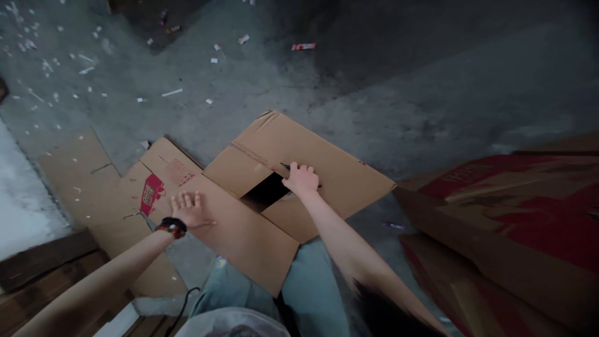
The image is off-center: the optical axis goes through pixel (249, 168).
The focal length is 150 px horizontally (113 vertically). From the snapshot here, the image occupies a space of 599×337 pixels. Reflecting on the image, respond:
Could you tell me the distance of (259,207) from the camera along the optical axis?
1.802ft

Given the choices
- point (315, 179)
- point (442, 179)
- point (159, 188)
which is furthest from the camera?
point (159, 188)

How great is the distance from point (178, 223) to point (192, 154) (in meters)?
0.854

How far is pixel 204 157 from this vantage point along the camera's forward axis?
1.067 m

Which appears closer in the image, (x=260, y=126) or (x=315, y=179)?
(x=315, y=179)

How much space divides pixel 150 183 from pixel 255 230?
45.89 inches

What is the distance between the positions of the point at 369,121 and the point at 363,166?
59.9 centimetres

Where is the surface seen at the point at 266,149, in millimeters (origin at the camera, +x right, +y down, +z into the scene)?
(54, -78, 458)

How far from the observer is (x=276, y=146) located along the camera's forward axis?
1.474 ft

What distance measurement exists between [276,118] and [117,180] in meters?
1.648

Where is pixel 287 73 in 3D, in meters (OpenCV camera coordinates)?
(0.213, -0.715, 0.829)

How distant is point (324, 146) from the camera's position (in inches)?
16.24

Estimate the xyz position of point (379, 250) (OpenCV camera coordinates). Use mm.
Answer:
(916, 762, 1028)

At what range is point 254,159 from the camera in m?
0.477

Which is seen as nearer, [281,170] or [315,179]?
[315,179]

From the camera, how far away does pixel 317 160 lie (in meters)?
0.423

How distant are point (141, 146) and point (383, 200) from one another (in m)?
1.771

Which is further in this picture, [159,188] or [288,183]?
[159,188]

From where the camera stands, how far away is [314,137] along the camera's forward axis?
16.44 inches

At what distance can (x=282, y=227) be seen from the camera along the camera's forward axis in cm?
49.6

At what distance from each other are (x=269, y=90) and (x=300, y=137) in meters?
0.674

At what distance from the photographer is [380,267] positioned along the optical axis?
21.0 cm

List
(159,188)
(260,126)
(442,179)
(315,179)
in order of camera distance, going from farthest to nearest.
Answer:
1. (159,188)
2. (442,179)
3. (260,126)
4. (315,179)
